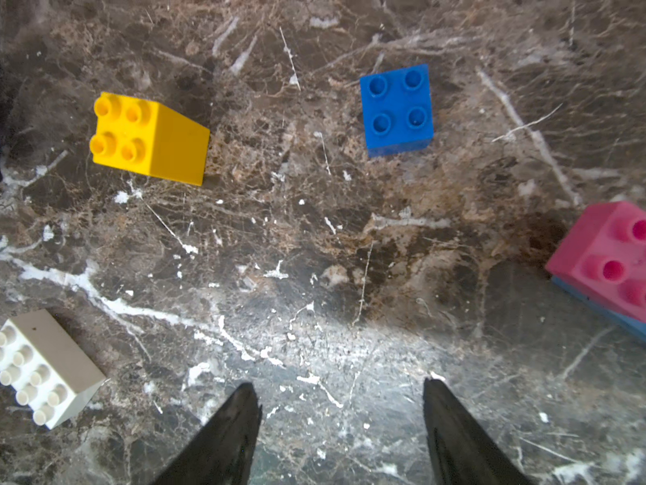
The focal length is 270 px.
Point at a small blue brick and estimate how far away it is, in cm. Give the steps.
Pixel: (397, 91)
Edges: (363, 114), (431, 107)
Apparent span = √((431 − 363)² + (114 − 107)²) = 68 px
Physical span ≈ 3.2 cm
Depth = focal length × physical span / apparent span = 270 × 3.2 / 68 = 12.7 cm
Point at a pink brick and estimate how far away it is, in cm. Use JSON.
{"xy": [623, 256], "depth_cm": 10.1}
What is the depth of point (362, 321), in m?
0.156
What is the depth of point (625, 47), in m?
0.129
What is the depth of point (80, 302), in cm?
18.5
